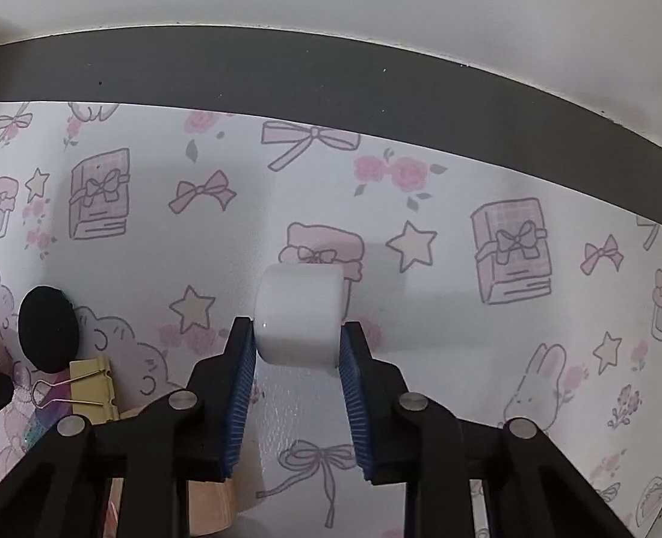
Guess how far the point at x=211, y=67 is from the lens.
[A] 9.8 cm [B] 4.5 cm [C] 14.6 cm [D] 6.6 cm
C
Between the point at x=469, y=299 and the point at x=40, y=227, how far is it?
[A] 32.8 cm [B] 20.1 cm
B
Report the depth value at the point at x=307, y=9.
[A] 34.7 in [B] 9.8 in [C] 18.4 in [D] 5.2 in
D
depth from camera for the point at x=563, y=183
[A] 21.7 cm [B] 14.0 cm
B
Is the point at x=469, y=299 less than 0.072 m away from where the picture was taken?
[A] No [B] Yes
A
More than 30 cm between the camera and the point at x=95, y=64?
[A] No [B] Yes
A
